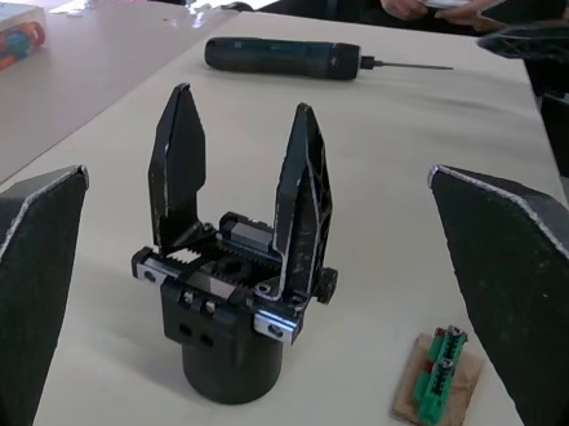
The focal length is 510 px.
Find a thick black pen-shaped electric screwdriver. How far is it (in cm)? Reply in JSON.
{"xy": [319, 61], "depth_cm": 53.1}
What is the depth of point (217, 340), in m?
0.205
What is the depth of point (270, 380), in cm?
23.3
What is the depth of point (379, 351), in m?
0.255
